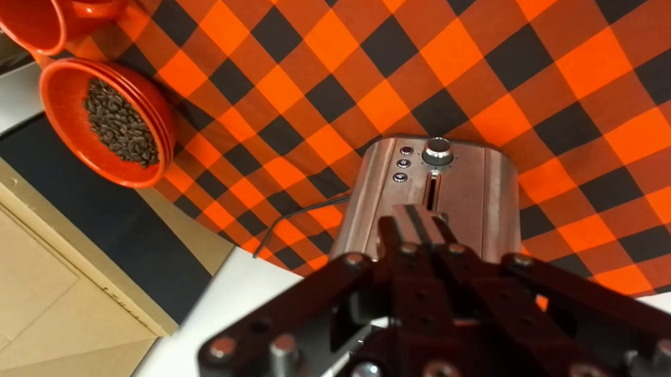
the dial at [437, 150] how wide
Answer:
2.6 cm
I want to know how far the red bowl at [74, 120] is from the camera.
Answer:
48.6 cm
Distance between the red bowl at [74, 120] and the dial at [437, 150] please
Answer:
44.8 cm
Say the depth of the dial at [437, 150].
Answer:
34.3 cm
